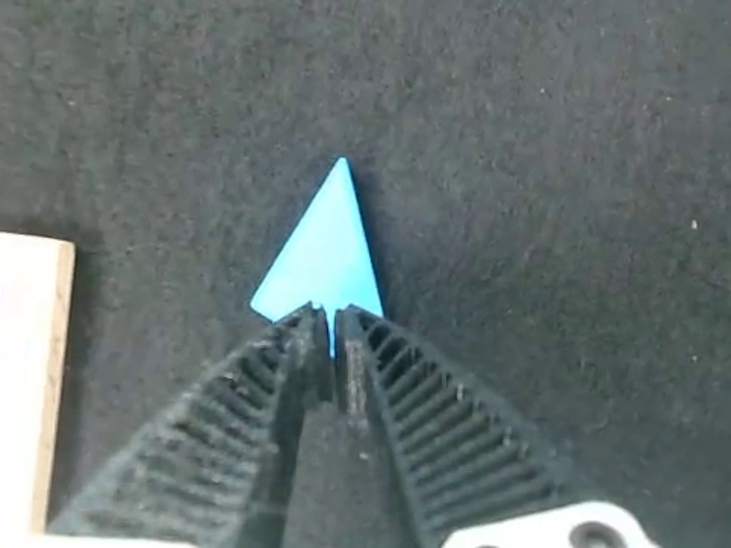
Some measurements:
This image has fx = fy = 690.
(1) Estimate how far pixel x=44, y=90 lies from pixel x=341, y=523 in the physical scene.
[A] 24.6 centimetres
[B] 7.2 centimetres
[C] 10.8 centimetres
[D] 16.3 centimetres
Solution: C
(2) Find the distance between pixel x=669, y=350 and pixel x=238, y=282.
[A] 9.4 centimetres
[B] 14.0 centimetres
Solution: A
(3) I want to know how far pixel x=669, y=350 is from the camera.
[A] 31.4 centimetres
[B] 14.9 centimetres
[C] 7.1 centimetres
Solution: B
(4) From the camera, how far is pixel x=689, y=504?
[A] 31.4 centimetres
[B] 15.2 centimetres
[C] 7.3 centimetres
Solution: B
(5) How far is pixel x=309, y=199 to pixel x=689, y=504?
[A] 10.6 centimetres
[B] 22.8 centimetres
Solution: A
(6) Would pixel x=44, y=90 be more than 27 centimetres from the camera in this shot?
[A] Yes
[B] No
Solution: B
